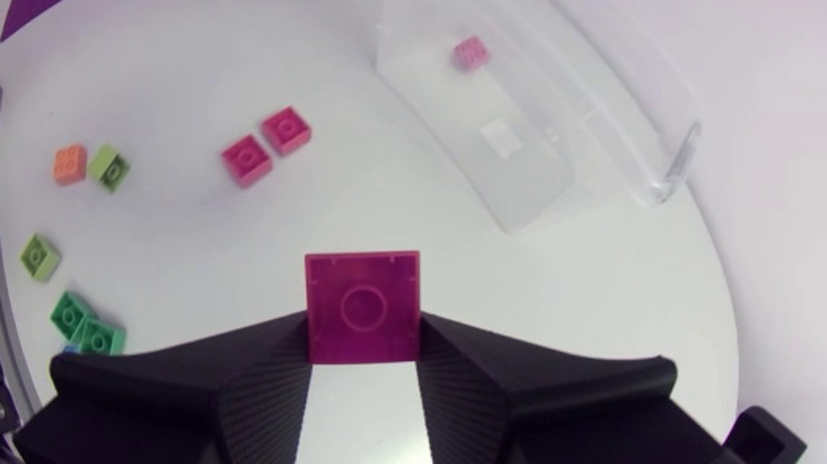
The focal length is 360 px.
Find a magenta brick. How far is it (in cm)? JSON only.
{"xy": [363, 314], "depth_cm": 9.7}
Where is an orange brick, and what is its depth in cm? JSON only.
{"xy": [70, 158], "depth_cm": 24.7}
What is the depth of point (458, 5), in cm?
19.7
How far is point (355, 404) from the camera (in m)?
0.251
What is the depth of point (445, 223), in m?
0.314
